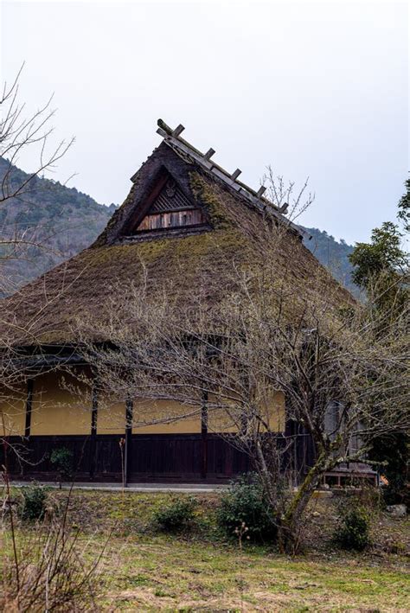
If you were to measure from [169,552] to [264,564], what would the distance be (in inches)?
52.2

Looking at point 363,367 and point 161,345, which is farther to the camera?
point 161,345

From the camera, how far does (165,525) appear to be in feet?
37.7

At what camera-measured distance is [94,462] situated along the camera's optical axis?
1554 centimetres

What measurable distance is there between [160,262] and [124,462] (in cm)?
485

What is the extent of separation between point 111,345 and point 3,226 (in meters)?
6.88

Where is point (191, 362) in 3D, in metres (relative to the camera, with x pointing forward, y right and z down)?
(11.19, -0.20, 0.84)

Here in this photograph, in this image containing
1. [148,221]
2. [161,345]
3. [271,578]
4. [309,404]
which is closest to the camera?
[271,578]

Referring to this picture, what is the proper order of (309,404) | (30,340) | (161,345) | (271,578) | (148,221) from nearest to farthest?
(271,578) < (309,404) < (161,345) < (30,340) < (148,221)

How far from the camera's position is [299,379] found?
33.2 feet

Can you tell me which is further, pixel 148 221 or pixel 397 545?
pixel 148 221

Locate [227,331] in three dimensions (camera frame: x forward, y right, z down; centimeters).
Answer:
(1112, 34, 37)

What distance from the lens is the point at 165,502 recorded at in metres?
12.8

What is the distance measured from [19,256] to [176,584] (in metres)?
3.84

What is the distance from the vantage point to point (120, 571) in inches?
304

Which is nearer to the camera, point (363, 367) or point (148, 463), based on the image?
point (363, 367)

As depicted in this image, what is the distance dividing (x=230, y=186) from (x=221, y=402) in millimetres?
10149

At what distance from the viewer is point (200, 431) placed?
14797mm

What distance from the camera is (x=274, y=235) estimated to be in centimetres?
1141

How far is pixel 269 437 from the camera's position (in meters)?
10.7

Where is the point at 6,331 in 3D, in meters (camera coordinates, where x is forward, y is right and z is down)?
(15.10, -4.01, 0.51)

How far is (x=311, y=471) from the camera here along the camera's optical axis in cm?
1041

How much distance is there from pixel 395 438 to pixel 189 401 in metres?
4.26
